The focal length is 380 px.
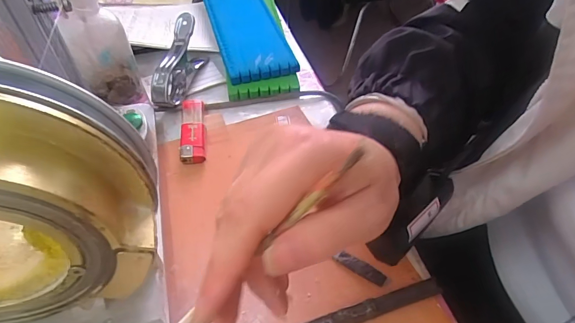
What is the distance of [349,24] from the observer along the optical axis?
1.676m

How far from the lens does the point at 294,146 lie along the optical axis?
169mm

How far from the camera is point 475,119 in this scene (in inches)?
10.59

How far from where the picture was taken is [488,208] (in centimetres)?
28.6

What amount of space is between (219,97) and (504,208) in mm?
309

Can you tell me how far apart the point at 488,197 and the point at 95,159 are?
10.38 inches

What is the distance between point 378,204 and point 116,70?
33.3cm

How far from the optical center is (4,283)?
0.152 m

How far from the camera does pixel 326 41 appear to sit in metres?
1.666

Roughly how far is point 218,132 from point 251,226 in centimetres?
24.8

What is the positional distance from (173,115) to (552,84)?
33.5cm

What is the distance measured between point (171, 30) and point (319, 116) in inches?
10.04

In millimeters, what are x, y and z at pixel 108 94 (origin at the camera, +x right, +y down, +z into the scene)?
(-192, -72, 409)

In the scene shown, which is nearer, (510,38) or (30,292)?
(30,292)

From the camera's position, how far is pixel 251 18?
19.59 inches

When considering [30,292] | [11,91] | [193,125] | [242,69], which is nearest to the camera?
[11,91]

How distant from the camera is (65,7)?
274mm

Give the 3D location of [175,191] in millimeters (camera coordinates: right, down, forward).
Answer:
(-98, 26, 335)

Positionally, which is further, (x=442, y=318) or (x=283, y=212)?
(x=442, y=318)

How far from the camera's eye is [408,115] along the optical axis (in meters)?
0.245

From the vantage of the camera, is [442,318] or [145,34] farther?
[145,34]

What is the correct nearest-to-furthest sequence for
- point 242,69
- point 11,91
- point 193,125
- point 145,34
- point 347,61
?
point 11,91 < point 193,125 < point 242,69 < point 145,34 < point 347,61

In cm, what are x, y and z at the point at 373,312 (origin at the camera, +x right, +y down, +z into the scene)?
(5.8, 10.2, 25.9)
